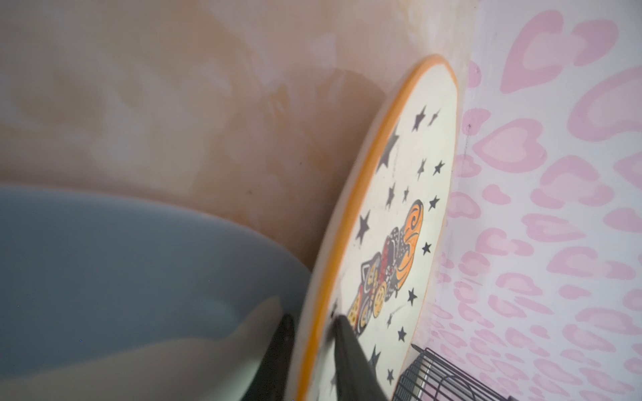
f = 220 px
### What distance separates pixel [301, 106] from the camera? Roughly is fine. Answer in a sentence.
It's 8 cm away.

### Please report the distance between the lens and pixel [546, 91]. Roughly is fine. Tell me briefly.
Approximately 24 cm.

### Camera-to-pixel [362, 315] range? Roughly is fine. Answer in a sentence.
It's about 12 cm away.

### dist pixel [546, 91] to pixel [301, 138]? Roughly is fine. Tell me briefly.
Roughly 32 cm in a straight line.

